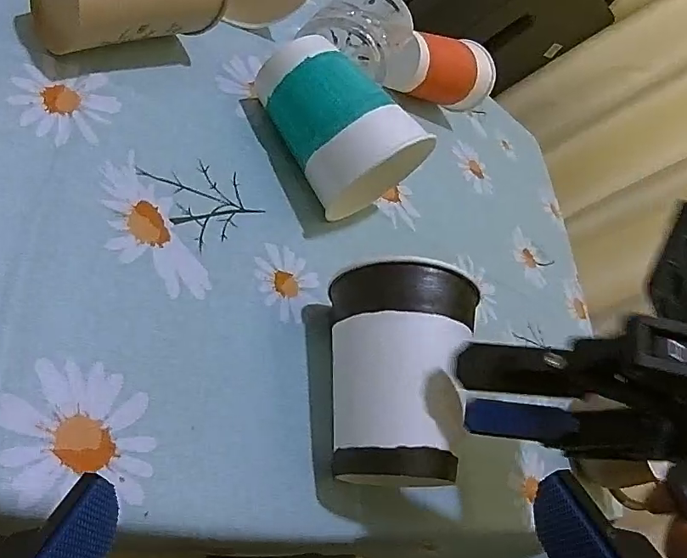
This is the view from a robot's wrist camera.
the surface at (419, 201) depth from viewpoint: 38.3 centimetres
the surface at (181, 456) vs the surface at (30, 445) closest: The surface at (30, 445)
the surface at (80, 492)/the surface at (201, 491) farther from lens: The surface at (201, 491)
the surface at (10, 258) camera distance: 16.6 centimetres
camera range to the surface at (191, 230): 23.2 centimetres
